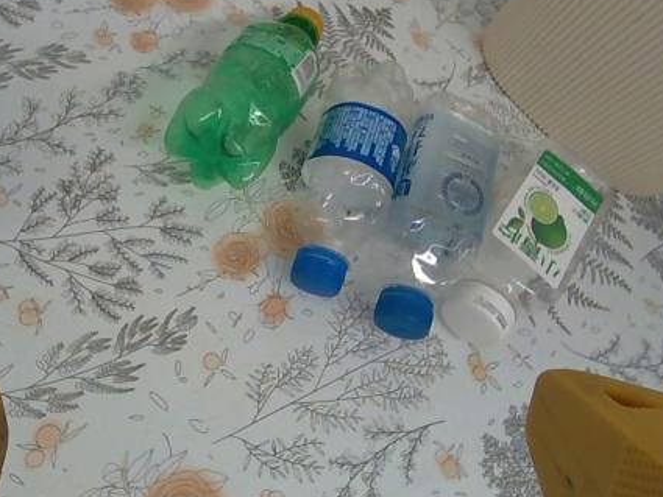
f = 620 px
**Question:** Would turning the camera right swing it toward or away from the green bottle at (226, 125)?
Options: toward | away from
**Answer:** away from

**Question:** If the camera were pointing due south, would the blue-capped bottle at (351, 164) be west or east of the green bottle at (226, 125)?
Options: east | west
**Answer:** west

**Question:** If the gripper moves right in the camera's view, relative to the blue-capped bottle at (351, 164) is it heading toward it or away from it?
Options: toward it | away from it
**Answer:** toward it

